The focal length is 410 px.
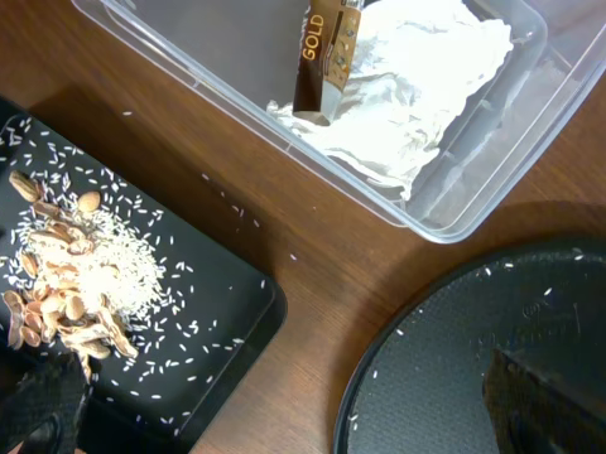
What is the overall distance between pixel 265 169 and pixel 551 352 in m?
0.28

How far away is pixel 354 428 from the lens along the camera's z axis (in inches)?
13.27

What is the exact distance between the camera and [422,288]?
33.7 centimetres

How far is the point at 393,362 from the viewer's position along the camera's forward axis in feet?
1.10

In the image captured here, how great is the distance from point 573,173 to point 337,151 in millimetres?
193

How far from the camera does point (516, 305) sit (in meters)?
0.34

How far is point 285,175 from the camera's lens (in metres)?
0.33

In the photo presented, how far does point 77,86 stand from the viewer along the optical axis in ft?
1.03

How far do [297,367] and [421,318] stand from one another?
0.11 metres

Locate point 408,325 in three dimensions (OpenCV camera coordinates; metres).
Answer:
(0.085, 0.080, 0.333)

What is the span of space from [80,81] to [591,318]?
0.45 metres

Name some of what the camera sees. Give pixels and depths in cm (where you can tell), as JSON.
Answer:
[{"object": "clear box", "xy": [452, 215]}, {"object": "gold-brown wrapper", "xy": [320, 57], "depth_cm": 26.8}, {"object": "small black tray", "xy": [225, 355], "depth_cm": 33.3}]

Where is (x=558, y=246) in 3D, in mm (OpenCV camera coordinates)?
(203, 16, 331)

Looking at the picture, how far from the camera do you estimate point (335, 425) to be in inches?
13.53

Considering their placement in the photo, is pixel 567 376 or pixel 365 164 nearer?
pixel 365 164

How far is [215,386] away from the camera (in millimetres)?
333

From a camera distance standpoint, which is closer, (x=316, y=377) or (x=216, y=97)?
(x=216, y=97)
